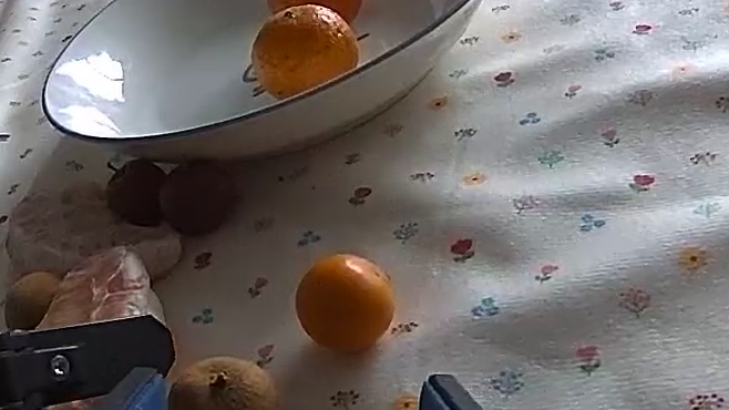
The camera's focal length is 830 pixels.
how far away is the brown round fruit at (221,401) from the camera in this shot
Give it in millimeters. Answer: About 192 millimeters
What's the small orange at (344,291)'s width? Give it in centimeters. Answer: About 2.6 centimeters
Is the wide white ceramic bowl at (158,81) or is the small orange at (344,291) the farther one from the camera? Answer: The wide white ceramic bowl
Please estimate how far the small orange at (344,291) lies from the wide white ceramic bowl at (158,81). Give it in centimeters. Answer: About 20.3 centimeters
